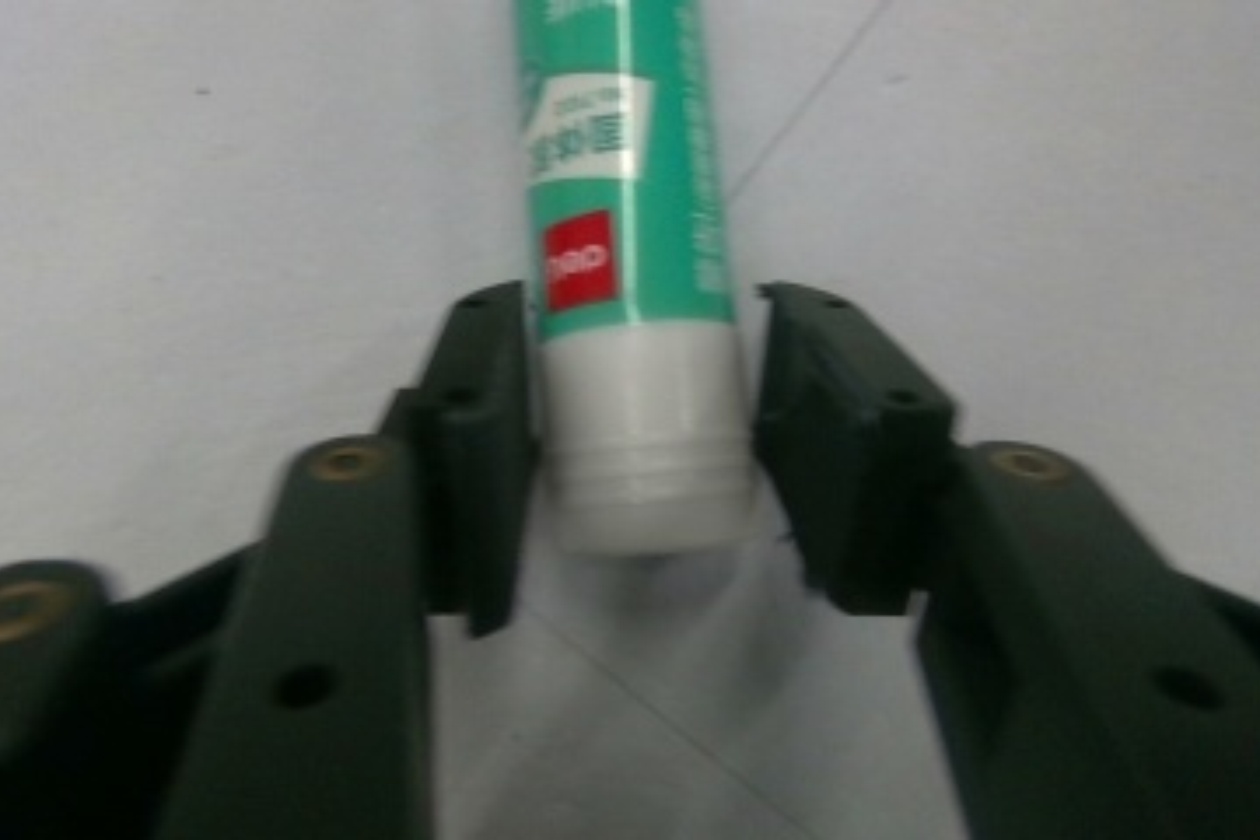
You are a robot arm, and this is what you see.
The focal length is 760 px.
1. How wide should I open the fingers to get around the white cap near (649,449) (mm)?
23
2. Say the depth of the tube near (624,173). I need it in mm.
86
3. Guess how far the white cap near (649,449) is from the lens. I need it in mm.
85
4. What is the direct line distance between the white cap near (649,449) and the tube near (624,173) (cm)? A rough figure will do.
3
